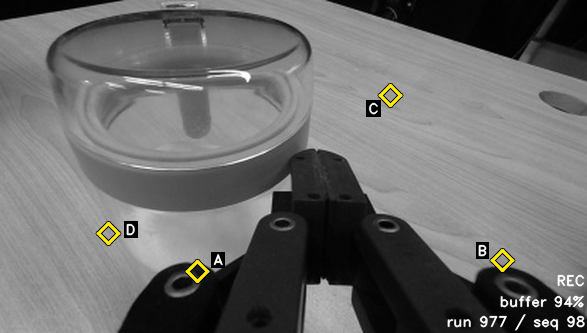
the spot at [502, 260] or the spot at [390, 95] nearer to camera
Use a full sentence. The spot at [502, 260] and the spot at [390, 95] differ in depth, and the closer of them is the spot at [502, 260].
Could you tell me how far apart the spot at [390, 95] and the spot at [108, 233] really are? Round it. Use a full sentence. As the crow flies, the spot at [390, 95] to the spot at [108, 233] is 26 cm.
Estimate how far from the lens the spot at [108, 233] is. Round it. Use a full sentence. Seen from the camera, the spot at [108, 233] lies at a depth of 16 cm.
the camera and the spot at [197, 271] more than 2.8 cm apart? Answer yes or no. yes
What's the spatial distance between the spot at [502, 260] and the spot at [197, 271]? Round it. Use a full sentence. The real-world distance between the spot at [502, 260] and the spot at [197, 271] is approximately 18 cm.
